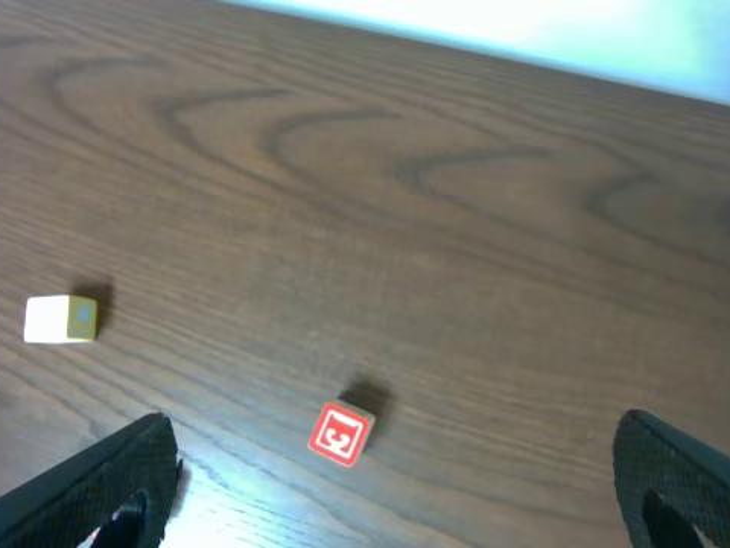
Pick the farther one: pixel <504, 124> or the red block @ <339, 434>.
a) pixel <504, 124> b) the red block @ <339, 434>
a
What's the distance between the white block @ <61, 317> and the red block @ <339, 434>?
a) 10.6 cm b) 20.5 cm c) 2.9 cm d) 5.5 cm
b
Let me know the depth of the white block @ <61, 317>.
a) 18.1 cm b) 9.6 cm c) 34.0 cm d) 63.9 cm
c
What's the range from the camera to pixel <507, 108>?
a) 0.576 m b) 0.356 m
b
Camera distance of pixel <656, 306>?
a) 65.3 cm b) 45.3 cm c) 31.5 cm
c
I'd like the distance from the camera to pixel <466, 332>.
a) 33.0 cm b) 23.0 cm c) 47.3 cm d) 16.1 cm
a
